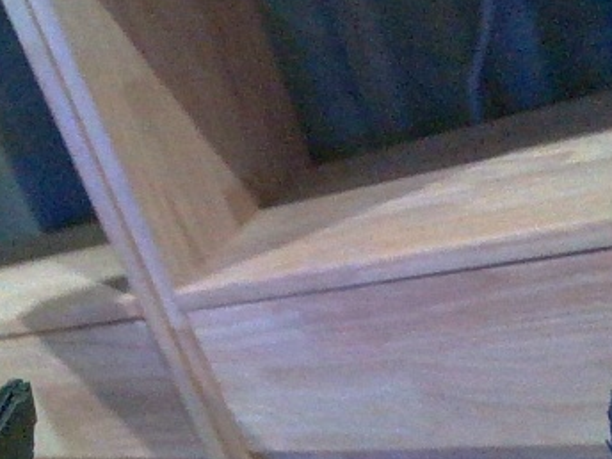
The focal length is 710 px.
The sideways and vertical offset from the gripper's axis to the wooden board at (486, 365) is 13 centimeters to the right and 22 centimeters down.
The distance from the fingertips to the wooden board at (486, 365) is 37 centimeters.
